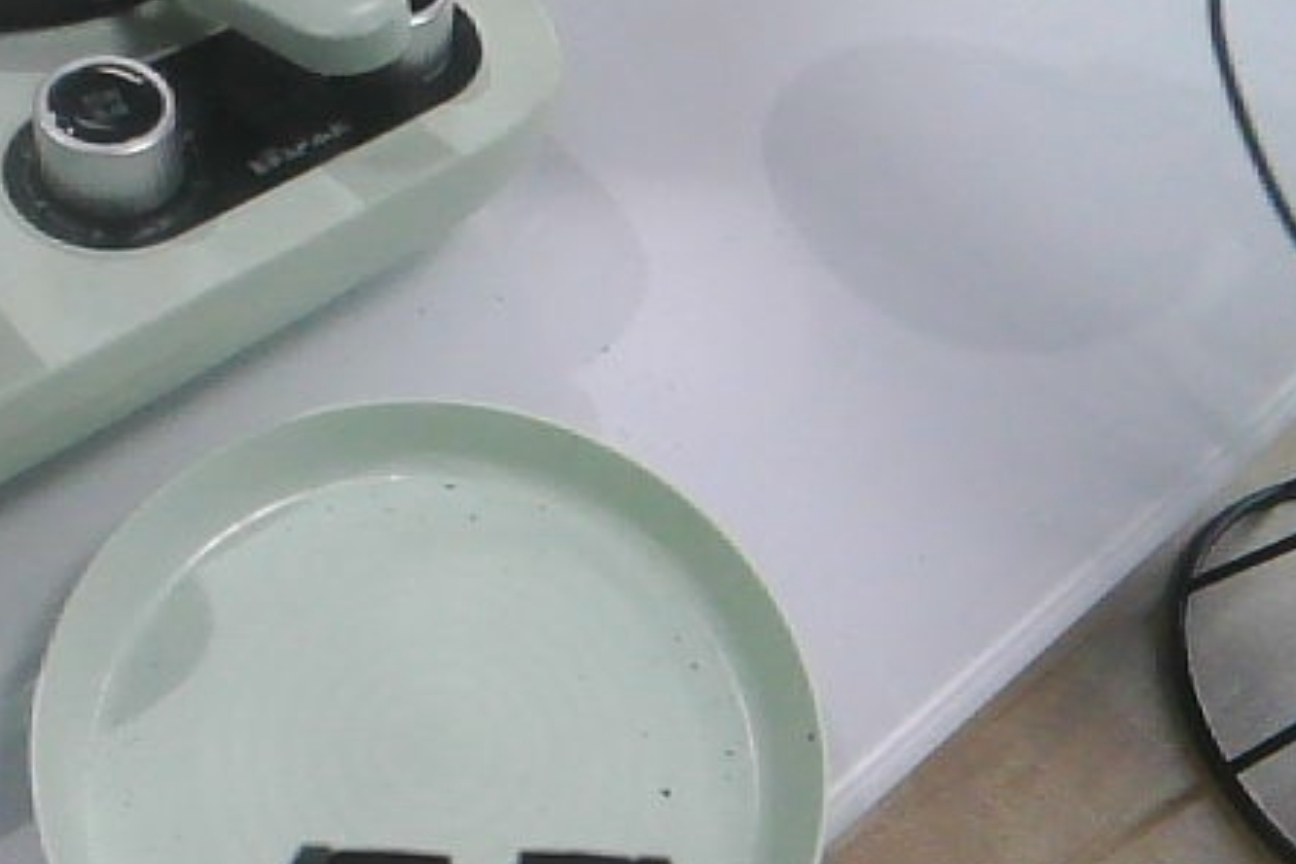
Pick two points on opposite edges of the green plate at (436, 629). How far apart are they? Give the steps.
Real size ~ 18.5 cm
Edge pixels: (34, 716), (810, 693)
Size in pixels = sqrt((810 - 34)**2 + (716 - 693)**2) = 776 px
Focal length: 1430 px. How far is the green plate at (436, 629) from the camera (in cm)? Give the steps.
Distance from the camera = focal length * real size / size in pixels = 1430 * 18.5 / 776 = 34.1 cm
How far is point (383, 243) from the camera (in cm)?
37.7
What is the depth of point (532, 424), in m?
0.380
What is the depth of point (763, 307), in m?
0.440
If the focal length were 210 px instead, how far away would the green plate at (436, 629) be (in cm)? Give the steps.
Distance from the camera = focal length * real size / size in pixels = 210 * 18.5 / 776 = 5.0 cm
